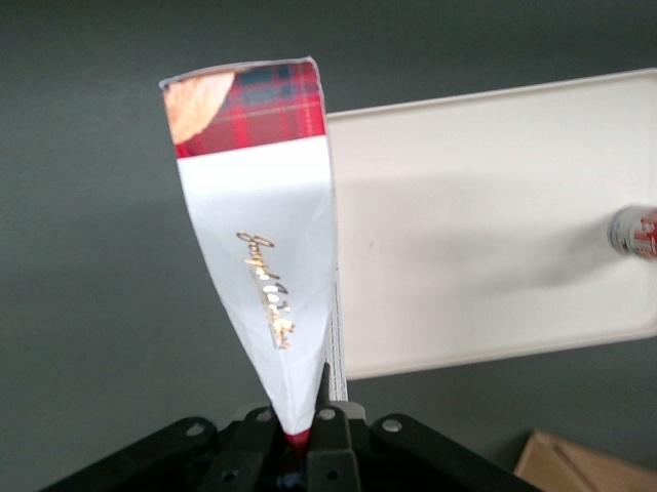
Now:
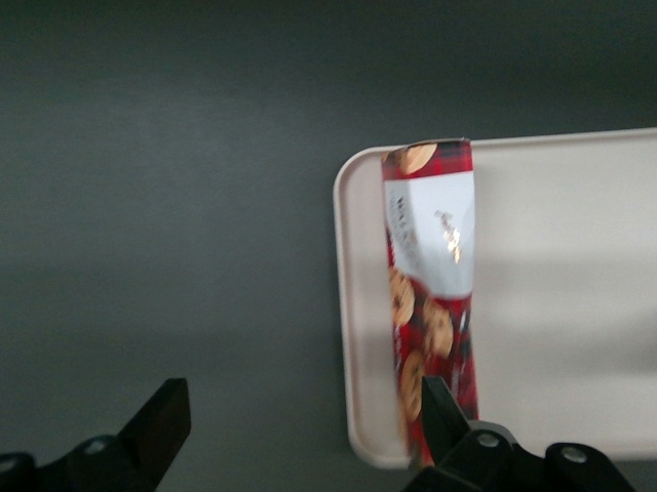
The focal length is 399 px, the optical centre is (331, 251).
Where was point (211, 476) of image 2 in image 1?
[203, 405]
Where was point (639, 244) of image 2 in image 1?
[538, 183]
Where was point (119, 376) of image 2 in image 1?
[115, 329]
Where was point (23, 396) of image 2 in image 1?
[33, 352]
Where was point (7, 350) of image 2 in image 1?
[14, 314]
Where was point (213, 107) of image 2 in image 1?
hidden
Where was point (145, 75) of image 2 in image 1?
[111, 64]
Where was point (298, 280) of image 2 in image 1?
hidden
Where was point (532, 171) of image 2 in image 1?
[448, 128]
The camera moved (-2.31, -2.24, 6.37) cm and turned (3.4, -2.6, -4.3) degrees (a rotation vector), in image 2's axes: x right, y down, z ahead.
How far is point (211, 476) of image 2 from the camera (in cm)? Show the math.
In image 1: (203, 405)
Lens distortion: small
With the camera's turn undone = (203, 405) rotated by (-3.4, 2.6, 4.3) degrees = (208, 421)
Disparity in y = 421 - 476 = -55 px
Pixels from centre = 421 - 251 = 170 px
Depth = (focal length * move down - pixels from centre * move ahead) / disparity = (399 * (-2.24) - 170 * 6.37) / (-55) = (-893.76 - 1082.9) / (-55) = -1976.66 / (-55) = 35.9 cm
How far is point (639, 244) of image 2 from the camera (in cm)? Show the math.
In image 1: (538, 183)
Lens distortion: small
With the camera's turn undone = (538, 183) rotated by (-3.4, 2.6, 4.3) degrees = (564, 222)
Disparity in x = 564 - 639 = -75 px
Pixels from centre = 564 - 331 = 233 px
Depth = (focal length * move right - pixels from centre * move ahead) / disparity = (399 * (-2.31) - 233 * 6.37) / (-75) = (-921.69 - 1484.21) / (-75) = -2405.9 / (-75) = 32.1 cm
